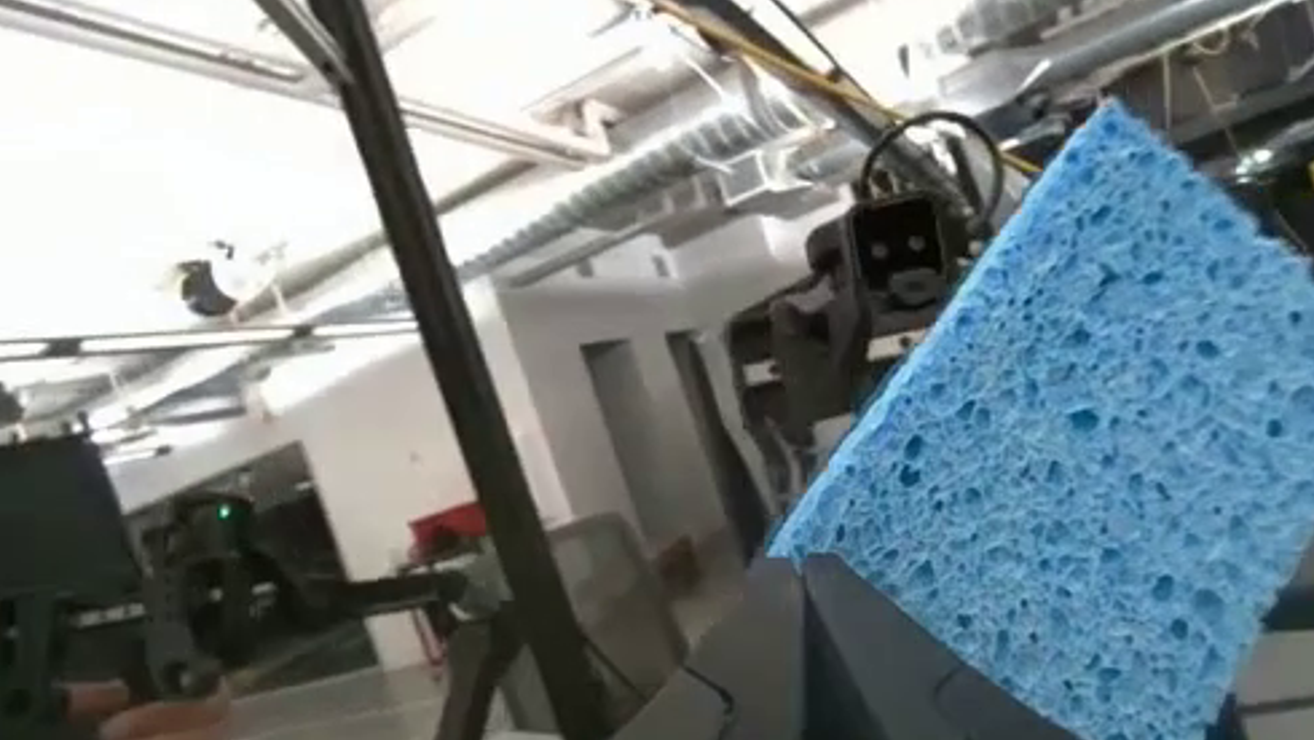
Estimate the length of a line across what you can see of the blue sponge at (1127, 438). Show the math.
True size ≈ 6.0 cm
Edge pixels: (937, 325), (1304, 543)
Apparent size = sqrt((1304 - 937)^2 + (543 - 325)^2) = 427 px
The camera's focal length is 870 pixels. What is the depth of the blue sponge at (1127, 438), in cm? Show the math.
Depth = focal length * true size / apparent size = 870 * 6.0 / 427 = 12.2 cm
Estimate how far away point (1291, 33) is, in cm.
485.8
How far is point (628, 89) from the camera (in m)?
4.539
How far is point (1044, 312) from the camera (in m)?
0.121
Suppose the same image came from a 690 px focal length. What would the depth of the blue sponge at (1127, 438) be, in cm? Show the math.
Depth = focal length * true size / apparent size = 690 * 6.0 / 427 = 9.7 cm
